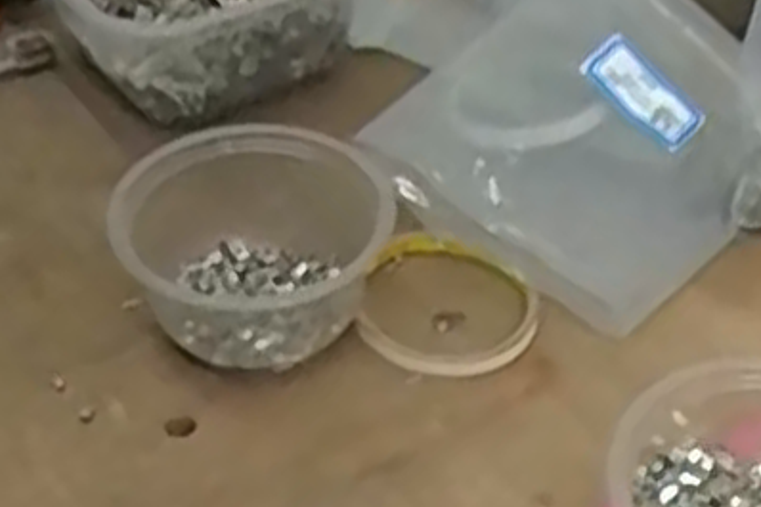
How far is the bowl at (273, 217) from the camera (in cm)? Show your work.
Edges: (105, 223), (396, 223)
Real size ≈ 12.6 cm
Size in the image = 396 - 105 = 291 px
Focal length ≈ 1330 px
Distance from the camera = focal length * real size / size in the image = 1330 * 12.6 / 291 = 57.6 cm
